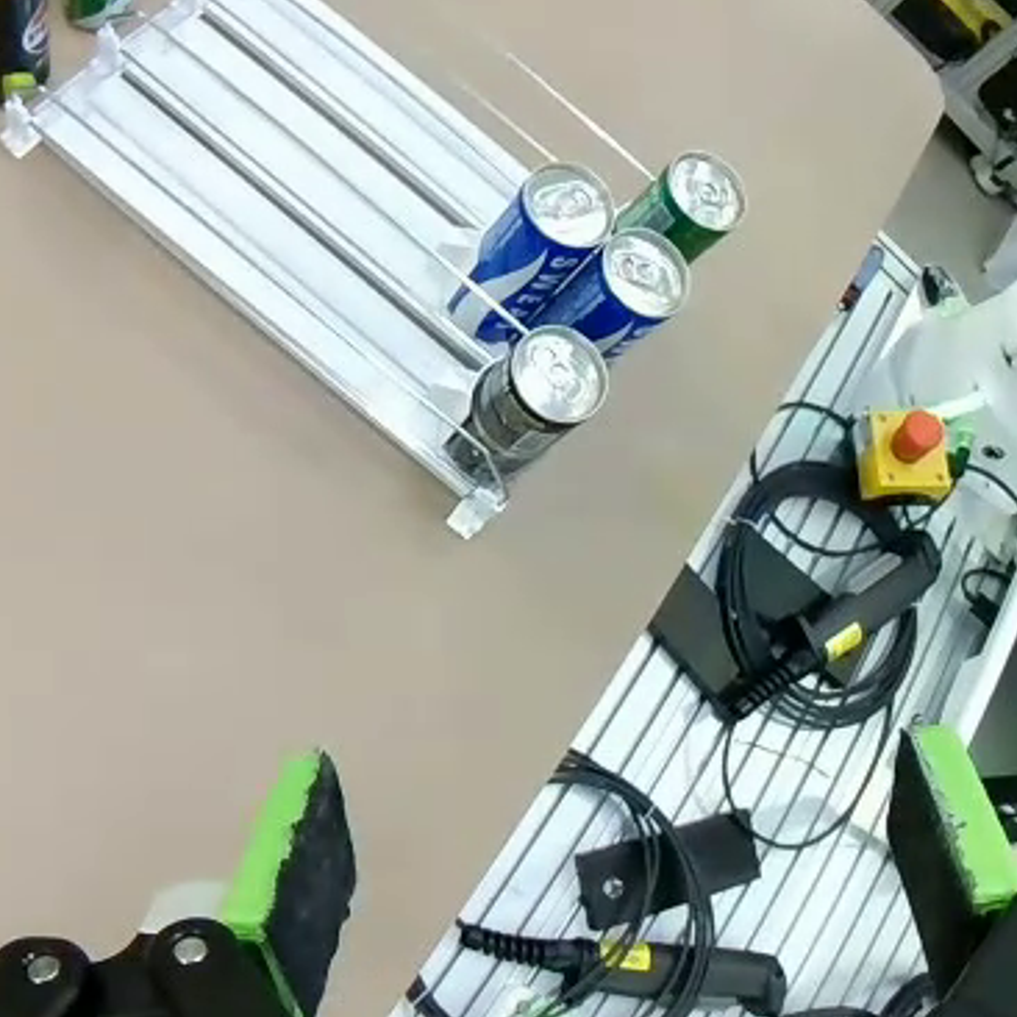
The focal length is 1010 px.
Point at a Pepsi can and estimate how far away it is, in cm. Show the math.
Location: (634, 284)
Endpoints: (587, 267), (651, 329)
Size in the image = √((651 − 587)² + (329 − 267)²) = 89 px
Actual size ≈ 4.6 cm
Depth = focal length × actual size ÷ size in the image = 1010 × 4.6 ÷ 89 = 52.2 cm
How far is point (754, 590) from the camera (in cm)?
83.0
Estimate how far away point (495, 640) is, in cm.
58.5
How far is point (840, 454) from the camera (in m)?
0.920
